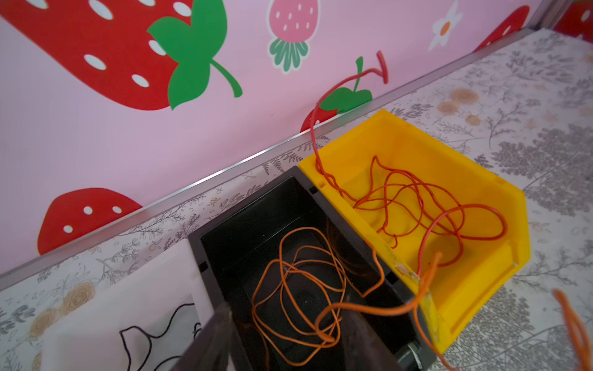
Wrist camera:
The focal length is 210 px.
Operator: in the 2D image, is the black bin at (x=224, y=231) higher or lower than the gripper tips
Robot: The black bin at (x=224, y=231) is higher in the 2D image.
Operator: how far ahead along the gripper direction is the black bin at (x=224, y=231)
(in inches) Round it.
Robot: Something like 4 inches.
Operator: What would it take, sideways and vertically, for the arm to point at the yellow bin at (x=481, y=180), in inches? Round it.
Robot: Shift it 7 inches right and 1 inch up.
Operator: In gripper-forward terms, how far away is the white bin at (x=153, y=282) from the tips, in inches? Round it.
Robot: About 3 inches, forward only.
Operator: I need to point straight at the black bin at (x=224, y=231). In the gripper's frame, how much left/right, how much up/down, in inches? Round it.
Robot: Move 2 inches left and 1 inch down.
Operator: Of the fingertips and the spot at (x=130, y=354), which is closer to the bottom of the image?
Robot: The spot at (x=130, y=354) is closer to the bottom edge than the fingertips.
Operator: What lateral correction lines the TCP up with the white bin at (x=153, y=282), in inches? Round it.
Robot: 5 inches left, more or less.
